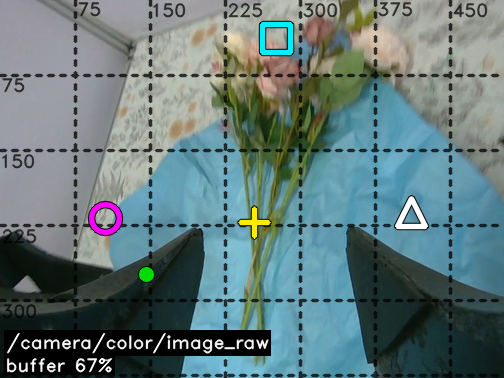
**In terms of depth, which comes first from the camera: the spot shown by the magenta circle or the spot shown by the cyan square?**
the spot shown by the cyan square

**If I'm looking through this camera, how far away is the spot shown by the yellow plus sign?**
48.7 cm

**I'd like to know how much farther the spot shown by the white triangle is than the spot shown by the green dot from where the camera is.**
25.6 cm

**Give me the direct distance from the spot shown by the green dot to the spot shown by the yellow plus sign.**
39.7 cm

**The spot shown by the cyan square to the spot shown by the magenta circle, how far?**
50.7 cm

